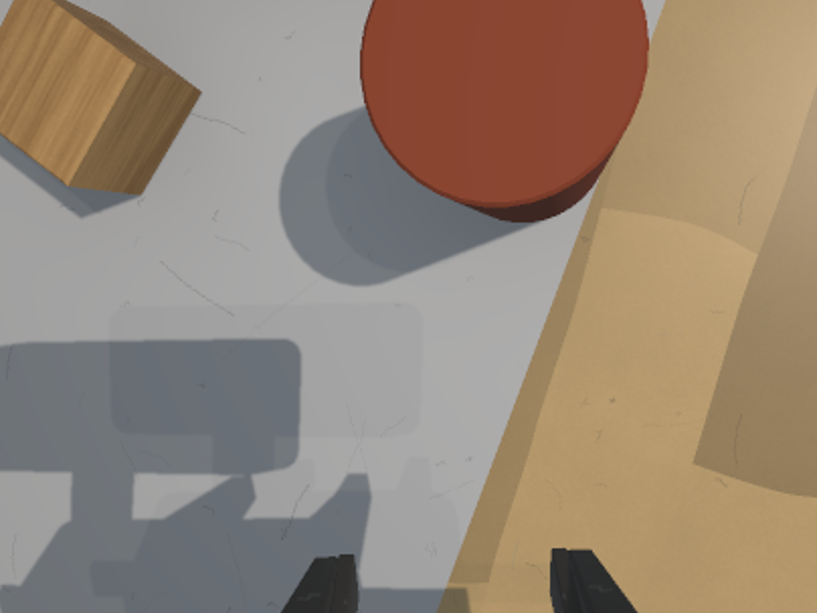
Determine how far the end effector tips are from the cube at (79, 96). Report lengths in millimeters. 136 mm away.
In camera terms, does the TCP go up or down to point at the cylinder at (506, 59)? Nudge it up.
What distance along the pointing axis separates the jaws from the cylinder at (506, 59)? Report lengths in millimeters. Still 41 mm.
sideways move needed to align with the cylinder at (506, 59)? Report lengths in millimeters. From here, 7 mm right.
